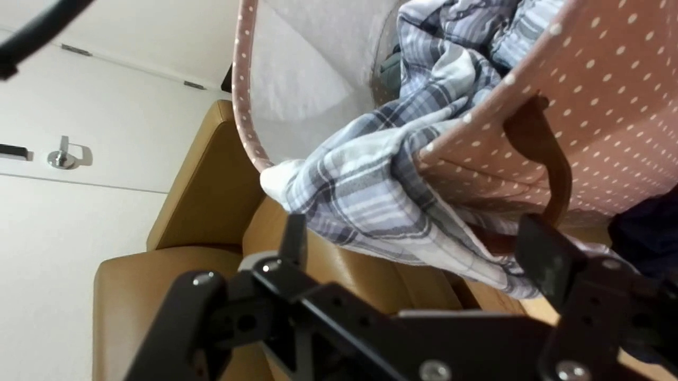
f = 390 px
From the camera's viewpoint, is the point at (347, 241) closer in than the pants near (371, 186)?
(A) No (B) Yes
(A) No
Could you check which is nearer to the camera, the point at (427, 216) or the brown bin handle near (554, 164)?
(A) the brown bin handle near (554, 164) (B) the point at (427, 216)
(A) the brown bin handle near (554, 164)
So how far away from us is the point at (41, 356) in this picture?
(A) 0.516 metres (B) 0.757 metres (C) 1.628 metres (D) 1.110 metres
(D) 1.110 metres
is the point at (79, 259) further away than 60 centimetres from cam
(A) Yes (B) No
(A) Yes
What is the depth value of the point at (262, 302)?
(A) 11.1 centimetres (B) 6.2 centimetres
(A) 11.1 centimetres
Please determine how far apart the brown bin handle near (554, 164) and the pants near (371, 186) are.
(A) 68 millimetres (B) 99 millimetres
(B) 99 millimetres
